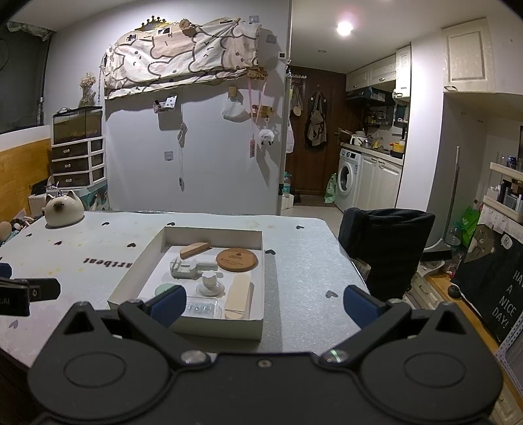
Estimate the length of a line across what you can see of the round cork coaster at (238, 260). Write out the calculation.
True span ~ 10.0 cm
Edge pixels: (216, 260), (257, 260)
Span in the image = 257 - 216 = 41 px
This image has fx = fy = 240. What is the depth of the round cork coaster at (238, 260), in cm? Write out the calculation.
Distance from the camera = focal length * true span / span in the image = 240 * 10.0 / 41 = 58.5 cm
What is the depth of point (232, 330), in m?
0.358
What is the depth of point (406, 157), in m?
1.703
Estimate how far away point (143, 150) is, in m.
1.315
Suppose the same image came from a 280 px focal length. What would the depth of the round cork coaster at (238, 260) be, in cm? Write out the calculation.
Distance from the camera = focal length * true span / span in the image = 280 * 10.0 / 41 = 68.3 cm
